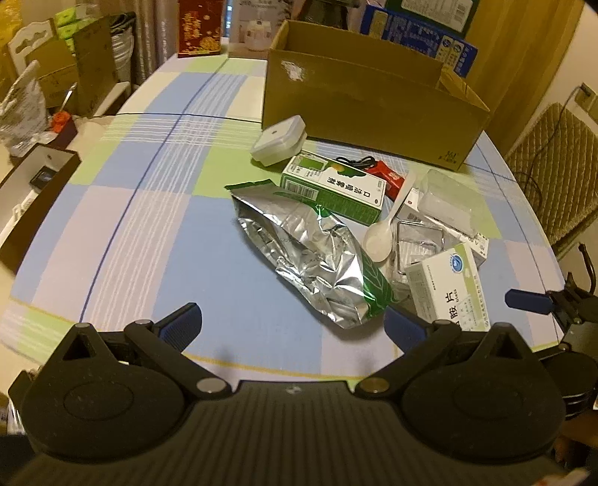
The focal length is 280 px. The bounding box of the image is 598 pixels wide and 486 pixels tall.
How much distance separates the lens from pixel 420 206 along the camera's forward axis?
32.5cm

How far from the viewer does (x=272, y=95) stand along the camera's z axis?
1.089ft

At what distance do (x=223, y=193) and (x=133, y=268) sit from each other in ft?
0.445

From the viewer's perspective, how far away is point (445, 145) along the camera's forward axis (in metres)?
0.385

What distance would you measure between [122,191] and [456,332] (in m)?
0.363

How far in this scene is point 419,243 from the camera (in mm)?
312

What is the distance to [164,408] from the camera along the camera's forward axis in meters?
0.051

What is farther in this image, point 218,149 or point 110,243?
point 218,149

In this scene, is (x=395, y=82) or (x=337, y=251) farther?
(x=395, y=82)

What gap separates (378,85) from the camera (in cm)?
30.7

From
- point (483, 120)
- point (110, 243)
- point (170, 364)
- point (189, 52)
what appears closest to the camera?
point (170, 364)

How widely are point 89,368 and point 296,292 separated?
221mm

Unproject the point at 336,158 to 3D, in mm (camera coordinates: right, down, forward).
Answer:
(58, -118, 389)

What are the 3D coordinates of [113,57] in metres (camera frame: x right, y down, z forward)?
(-0.900, -0.900, 0.931)

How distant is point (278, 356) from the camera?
23.2cm

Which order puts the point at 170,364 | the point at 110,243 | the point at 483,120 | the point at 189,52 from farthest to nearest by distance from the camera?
the point at 189,52
the point at 483,120
the point at 110,243
the point at 170,364

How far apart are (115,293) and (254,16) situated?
571 millimetres

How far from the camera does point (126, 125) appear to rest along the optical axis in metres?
0.365

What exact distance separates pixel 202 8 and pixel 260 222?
52.2 cm

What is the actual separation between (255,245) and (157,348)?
0.706ft

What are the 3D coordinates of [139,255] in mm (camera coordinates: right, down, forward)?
(-165, 16, 260)

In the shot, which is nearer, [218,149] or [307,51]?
[218,149]

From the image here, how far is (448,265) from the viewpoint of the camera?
234mm
